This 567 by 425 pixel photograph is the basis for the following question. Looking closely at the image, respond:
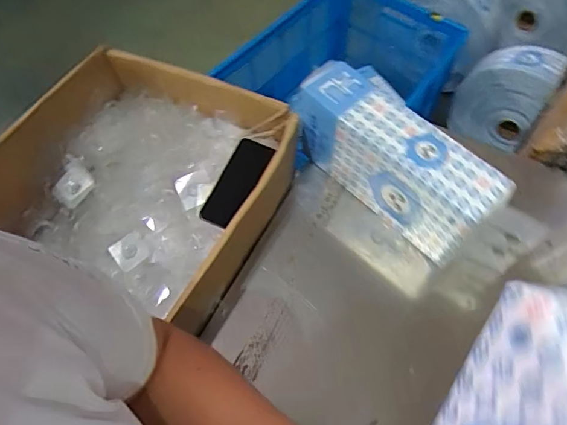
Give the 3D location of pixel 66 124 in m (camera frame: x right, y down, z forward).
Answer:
(-0.376, -0.152, 0.773)

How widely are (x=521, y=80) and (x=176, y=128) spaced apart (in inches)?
47.88

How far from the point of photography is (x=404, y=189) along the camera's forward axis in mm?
608

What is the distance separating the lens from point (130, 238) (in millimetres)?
729

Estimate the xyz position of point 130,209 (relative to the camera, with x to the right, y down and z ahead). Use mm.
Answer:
(-247, -5, 718)

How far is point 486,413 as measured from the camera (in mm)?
228

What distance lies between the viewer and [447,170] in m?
0.572

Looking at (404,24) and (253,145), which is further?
(404,24)

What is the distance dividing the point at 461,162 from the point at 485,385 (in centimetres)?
40.1

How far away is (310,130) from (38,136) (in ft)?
1.512

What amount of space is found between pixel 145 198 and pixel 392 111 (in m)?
0.413

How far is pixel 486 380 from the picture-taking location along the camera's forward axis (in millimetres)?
240

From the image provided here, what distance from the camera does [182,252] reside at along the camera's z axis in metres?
0.709

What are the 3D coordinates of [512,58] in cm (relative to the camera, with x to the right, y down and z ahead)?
(80.3, -53.9, 145.4)

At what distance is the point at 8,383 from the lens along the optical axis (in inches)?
8.96

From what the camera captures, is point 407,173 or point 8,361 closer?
point 8,361

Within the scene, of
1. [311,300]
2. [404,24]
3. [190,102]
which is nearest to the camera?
[311,300]

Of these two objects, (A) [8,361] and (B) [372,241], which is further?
(B) [372,241]

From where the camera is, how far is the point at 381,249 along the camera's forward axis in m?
0.706

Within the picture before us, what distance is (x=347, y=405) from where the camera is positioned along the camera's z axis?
586 mm

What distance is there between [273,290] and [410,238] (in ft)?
0.765

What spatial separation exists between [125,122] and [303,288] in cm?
42.8

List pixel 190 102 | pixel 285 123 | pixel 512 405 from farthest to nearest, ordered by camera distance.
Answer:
pixel 190 102 > pixel 285 123 > pixel 512 405
